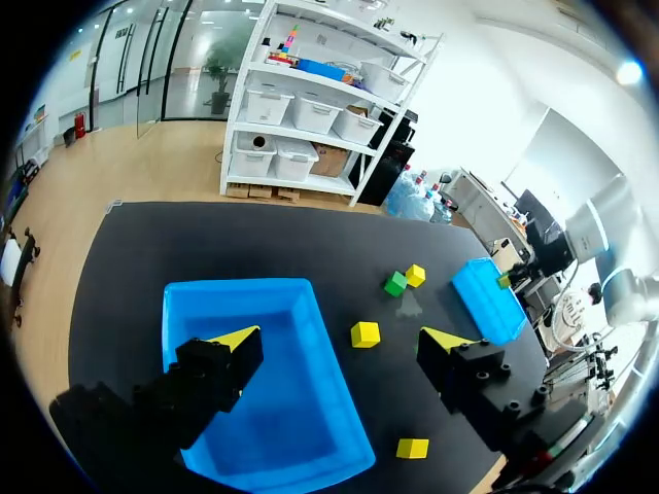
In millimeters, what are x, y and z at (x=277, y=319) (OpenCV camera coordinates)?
(-84, 92, 274)

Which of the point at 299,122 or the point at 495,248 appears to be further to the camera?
the point at 495,248

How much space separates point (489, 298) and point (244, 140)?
149.7 centimetres

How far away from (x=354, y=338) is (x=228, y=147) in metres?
1.395

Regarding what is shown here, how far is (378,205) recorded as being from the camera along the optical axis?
2.057 meters

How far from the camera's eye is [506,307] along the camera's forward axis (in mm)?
475

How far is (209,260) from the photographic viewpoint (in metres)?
0.286

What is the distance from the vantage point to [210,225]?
0.325 meters

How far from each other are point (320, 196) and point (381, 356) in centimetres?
167.0

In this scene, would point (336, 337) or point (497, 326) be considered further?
point (497, 326)

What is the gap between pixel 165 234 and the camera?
0.896 ft

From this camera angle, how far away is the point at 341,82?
1055 millimetres

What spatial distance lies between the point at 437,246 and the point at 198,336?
0.605m

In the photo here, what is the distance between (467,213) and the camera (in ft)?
9.979

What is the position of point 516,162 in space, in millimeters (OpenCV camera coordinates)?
(3248, -1645, 2737)

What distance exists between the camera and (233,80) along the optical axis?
1779 millimetres

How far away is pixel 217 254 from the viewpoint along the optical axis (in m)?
0.299

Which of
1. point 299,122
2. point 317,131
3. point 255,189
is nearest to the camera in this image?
point 299,122

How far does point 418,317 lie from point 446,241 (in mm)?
367

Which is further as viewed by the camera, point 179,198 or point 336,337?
point 179,198

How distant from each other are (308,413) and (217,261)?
0.247 metres

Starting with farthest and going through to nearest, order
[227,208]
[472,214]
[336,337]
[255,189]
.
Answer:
[472,214], [255,189], [227,208], [336,337]

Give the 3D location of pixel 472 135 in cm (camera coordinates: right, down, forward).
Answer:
(185.5, -162.9, 230.1)
